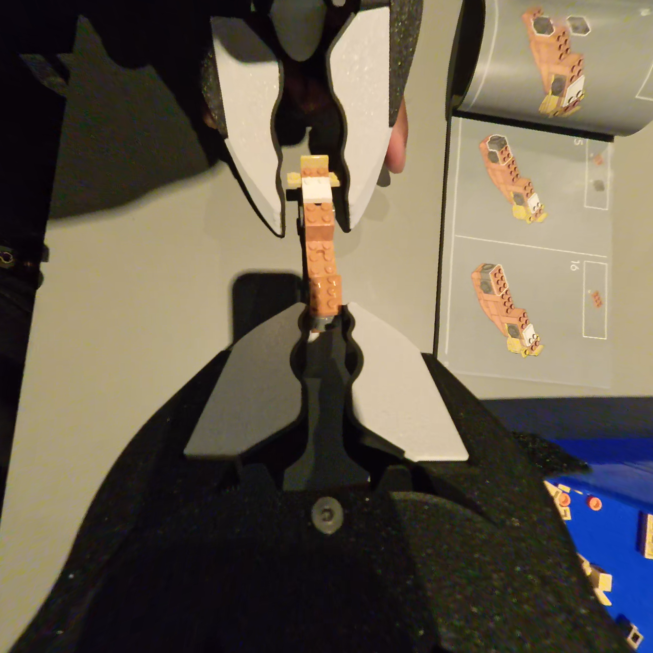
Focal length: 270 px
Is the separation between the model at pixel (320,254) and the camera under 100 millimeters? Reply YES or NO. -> NO
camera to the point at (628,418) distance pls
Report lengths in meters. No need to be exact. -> Approximately 0.19 meters
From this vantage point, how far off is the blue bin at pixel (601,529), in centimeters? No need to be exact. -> Approximately 18 centimeters
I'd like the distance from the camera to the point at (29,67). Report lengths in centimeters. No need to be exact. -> Approximately 16 centimeters
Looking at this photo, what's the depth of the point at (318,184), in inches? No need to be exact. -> Approximately 6 inches
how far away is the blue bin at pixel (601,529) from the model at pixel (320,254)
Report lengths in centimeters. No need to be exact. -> Approximately 26 centimeters
